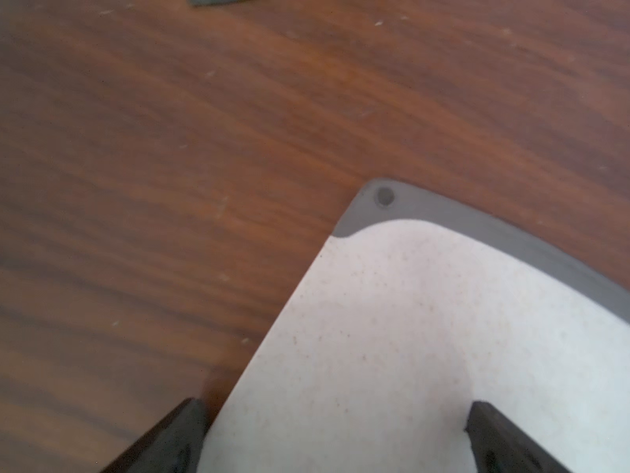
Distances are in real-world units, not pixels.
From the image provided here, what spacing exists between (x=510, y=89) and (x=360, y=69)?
6.7cm

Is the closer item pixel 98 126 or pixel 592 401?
pixel 592 401

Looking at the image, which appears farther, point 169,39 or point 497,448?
point 169,39

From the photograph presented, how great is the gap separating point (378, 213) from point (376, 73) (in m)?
0.06

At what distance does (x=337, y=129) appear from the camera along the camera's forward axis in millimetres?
113

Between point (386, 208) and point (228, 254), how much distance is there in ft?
0.21

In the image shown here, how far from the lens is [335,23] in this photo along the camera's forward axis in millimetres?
120

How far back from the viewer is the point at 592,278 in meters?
0.10

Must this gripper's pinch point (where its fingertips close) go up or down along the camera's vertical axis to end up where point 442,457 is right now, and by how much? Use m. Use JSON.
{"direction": "down", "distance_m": 0.019}

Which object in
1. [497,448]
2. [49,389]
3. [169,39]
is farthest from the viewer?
[169,39]

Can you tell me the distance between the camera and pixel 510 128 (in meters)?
0.11

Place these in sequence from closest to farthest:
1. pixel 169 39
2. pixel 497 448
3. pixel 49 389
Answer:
pixel 497 448 < pixel 49 389 < pixel 169 39

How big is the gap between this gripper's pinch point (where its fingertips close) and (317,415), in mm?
8

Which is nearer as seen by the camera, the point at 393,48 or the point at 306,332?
the point at 306,332

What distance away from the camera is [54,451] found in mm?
96

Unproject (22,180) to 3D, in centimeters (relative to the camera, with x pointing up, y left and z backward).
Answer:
(2.0, 11.2, -11.3)

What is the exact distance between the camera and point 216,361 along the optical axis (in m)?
0.10

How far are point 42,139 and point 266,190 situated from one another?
3.54 inches

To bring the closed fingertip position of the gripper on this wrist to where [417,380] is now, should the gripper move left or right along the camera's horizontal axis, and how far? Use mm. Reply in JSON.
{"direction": "right", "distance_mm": 29}

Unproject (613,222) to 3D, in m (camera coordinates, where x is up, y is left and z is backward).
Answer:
(0.006, -0.126, -0.102)

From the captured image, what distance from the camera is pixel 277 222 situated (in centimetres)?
10.7

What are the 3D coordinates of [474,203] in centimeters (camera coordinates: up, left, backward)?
(1.3, -6.6, -10.5)

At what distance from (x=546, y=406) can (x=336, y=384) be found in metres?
0.08

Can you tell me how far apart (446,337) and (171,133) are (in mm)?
131

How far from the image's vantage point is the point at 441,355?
0.09 meters

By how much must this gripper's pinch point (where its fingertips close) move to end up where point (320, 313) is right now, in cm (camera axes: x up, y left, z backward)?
(2.8, 0.6, -0.6)

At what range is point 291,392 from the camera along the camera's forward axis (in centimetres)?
9.4
